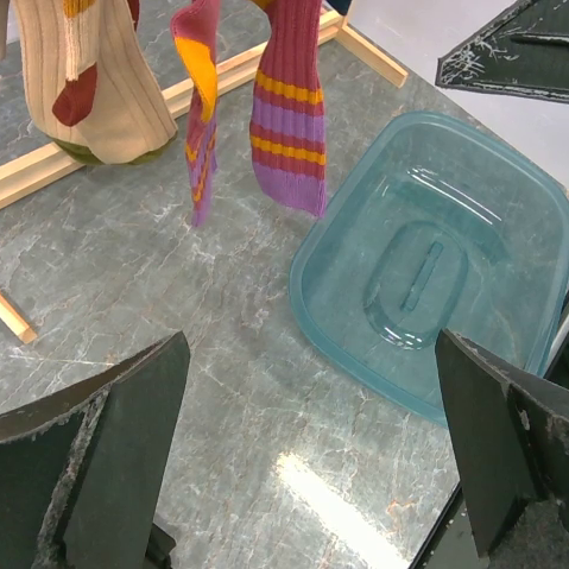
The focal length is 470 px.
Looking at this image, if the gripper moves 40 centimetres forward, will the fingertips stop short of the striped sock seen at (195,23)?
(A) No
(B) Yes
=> (A)
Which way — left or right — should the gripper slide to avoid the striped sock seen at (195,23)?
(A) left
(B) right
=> (B)
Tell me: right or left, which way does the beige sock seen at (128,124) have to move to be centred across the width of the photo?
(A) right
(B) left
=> (A)
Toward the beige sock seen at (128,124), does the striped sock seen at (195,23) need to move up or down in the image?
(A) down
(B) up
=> (A)
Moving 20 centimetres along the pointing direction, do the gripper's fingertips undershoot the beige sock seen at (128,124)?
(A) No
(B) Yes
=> (B)
